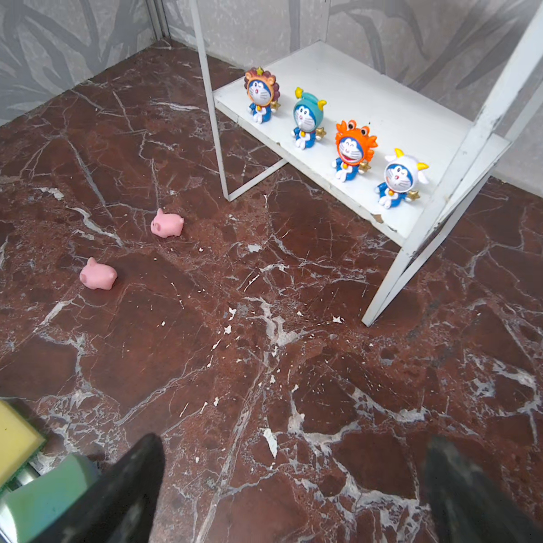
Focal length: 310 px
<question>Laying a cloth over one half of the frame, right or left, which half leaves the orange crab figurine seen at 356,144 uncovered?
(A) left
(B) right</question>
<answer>A</answer>
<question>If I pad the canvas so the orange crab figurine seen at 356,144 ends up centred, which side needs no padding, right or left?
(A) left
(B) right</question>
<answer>A</answer>
